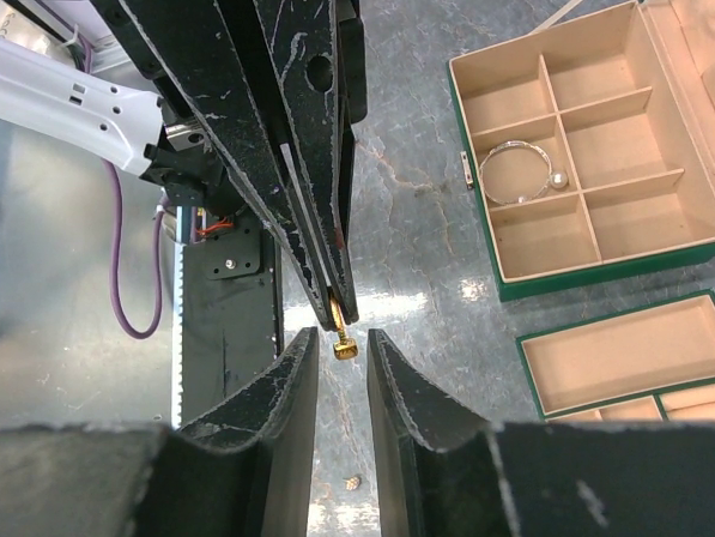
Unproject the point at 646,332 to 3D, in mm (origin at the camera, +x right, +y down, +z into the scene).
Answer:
(241, 54, 392)

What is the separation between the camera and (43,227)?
25.12 inches

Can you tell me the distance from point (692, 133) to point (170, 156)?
427mm

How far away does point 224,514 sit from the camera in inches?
2.06

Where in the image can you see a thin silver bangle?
[517, 174]

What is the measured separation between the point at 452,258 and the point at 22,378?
0.552 meters

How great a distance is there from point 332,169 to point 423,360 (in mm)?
335

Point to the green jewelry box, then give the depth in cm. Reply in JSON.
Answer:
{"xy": [591, 271], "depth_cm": 37.2}

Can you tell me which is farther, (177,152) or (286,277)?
(286,277)

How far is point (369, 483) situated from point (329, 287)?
1.105 ft

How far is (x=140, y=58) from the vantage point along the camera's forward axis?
0.132 meters

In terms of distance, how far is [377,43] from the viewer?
0.551 m

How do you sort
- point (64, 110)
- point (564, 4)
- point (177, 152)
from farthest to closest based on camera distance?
point (564, 4), point (177, 152), point (64, 110)

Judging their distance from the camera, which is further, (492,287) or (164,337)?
(164,337)

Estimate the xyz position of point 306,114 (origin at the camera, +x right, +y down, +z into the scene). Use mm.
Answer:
(-14, -42, 128)

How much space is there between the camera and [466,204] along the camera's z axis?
470mm

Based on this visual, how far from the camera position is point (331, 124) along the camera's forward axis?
131 millimetres

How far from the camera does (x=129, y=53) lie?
0.130 metres

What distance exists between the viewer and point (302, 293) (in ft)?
1.637
